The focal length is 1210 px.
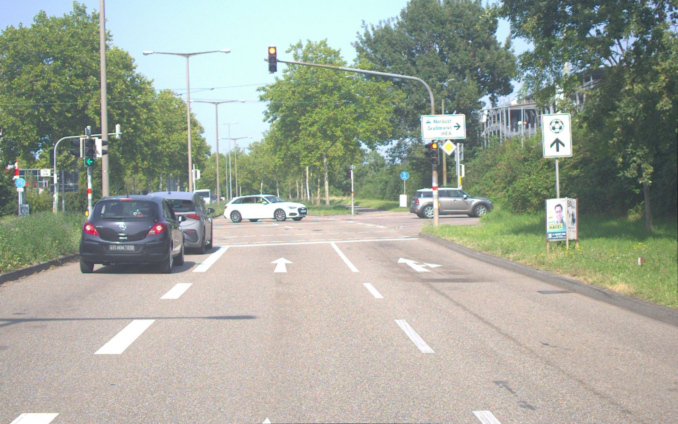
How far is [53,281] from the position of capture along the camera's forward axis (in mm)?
20783

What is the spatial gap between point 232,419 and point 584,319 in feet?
24.3

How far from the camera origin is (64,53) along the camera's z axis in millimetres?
75026

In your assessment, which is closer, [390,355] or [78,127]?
[390,355]

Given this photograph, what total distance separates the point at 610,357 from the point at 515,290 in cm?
784

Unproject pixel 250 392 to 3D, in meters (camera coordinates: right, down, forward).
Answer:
(-0.68, 1.44, 9.51)

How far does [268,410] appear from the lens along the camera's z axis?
871 cm

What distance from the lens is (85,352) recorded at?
458 inches

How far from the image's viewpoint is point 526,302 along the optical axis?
56.3 ft

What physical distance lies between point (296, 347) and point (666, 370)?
3679 mm

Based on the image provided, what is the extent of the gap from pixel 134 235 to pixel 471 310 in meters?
8.23

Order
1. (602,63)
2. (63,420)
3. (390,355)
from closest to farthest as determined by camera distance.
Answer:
(63,420), (390,355), (602,63)

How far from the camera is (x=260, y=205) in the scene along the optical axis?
63.8 meters

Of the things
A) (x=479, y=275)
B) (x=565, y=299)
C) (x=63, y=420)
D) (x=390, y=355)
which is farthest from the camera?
(x=479, y=275)

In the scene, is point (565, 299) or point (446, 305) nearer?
point (446, 305)

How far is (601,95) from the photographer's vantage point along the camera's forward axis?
2561cm

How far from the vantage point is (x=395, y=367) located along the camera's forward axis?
422 inches

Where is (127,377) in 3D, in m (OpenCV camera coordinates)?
(-1.76, 1.42, 10.19)

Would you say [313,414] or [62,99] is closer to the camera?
[313,414]

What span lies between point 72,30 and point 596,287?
64.1 metres

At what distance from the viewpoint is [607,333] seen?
524 inches

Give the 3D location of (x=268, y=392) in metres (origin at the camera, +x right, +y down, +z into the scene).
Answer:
(-0.54, 1.45, 9.58)

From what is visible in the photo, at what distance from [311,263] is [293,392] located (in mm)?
16987
